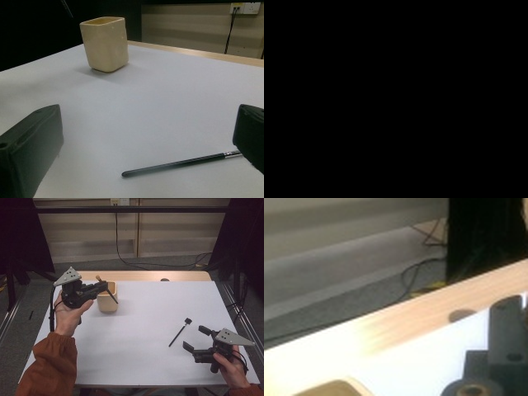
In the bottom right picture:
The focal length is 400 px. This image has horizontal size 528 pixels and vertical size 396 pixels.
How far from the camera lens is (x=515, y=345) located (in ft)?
0.256

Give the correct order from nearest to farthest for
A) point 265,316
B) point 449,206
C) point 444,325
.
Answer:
1. point 444,325
2. point 449,206
3. point 265,316

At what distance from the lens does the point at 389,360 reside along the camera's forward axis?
0.453 metres

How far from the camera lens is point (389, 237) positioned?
86.68 inches

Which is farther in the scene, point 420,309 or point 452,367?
point 420,309

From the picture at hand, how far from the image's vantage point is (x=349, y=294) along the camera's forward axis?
1.880 metres

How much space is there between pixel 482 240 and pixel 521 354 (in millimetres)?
1579

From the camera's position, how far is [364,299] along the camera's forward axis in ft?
6.061

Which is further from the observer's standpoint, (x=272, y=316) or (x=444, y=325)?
(x=272, y=316)

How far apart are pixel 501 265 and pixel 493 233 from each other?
14.7 cm

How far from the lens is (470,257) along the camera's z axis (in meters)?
1.614

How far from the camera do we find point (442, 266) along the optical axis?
2114mm

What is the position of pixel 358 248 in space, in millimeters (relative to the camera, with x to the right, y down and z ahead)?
(-172, -242, 2098)

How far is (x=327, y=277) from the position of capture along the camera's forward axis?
1.912 metres

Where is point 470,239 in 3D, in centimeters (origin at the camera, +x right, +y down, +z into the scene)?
(29.3, -23.0, 156.2)

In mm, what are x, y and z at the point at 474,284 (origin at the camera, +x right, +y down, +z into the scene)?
(125, -19, 632)

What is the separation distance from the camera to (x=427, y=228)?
2287 mm

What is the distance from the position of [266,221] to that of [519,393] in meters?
1.531

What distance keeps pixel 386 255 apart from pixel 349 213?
1.497 ft

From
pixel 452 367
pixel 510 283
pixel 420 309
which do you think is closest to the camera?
pixel 452 367

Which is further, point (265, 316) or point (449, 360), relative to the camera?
point (265, 316)

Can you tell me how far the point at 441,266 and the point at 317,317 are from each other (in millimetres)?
705

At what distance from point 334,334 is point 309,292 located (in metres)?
1.329
